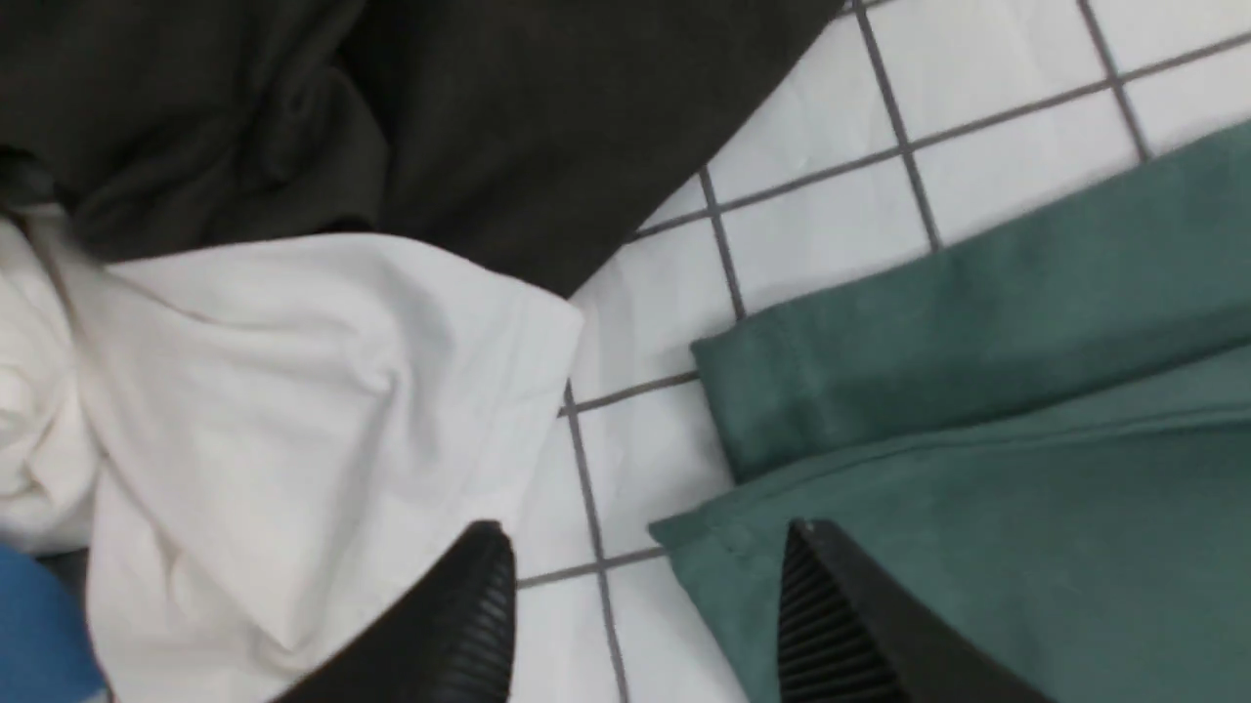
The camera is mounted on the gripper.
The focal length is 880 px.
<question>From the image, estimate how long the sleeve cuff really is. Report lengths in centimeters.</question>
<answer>3.4</answer>
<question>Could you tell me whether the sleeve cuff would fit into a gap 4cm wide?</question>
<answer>Yep.</answer>
